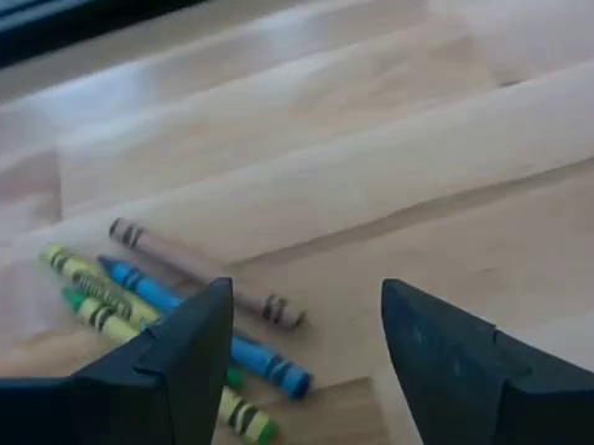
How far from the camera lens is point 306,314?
14.1 cm

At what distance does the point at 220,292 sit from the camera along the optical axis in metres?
0.095

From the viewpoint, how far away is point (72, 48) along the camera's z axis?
0.649ft

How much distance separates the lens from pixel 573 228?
0.470ft

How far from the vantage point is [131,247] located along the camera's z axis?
153 mm

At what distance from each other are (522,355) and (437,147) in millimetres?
106

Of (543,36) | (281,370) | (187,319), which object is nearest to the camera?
(187,319)

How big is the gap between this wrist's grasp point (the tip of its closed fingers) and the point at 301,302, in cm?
3.4

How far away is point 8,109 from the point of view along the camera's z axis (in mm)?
188

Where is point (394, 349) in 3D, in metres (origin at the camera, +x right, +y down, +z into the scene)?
(0.023, 0.031, 0.097)

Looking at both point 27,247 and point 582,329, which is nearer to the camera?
point 582,329

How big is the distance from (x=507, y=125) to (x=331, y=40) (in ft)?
0.273

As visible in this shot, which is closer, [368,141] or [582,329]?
[582,329]

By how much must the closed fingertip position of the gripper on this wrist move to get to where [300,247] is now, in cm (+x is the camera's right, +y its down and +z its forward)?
(-0.2, -1.1, 4.0)

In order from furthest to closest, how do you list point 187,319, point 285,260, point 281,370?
point 285,260, point 281,370, point 187,319

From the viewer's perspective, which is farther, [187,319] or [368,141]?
[368,141]

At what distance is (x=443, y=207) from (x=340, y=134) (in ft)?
0.162

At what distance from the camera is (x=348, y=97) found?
0.561ft

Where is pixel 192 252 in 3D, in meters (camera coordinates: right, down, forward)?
(-0.040, 0.012, 0.151)

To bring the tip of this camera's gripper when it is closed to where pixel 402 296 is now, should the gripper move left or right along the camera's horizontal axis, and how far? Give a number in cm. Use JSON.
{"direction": "right", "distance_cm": 2.1}

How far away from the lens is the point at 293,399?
13.0cm

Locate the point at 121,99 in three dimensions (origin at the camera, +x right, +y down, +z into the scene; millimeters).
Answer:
(-82, -58, 183)

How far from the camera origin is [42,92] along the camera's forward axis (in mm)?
190

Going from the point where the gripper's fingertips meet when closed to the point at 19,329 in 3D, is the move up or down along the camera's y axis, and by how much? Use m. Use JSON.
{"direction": "down", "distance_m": 0.022}

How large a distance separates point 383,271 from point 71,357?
4.66 inches

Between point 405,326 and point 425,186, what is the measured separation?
7.6cm

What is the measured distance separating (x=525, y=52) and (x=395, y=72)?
0.053 m
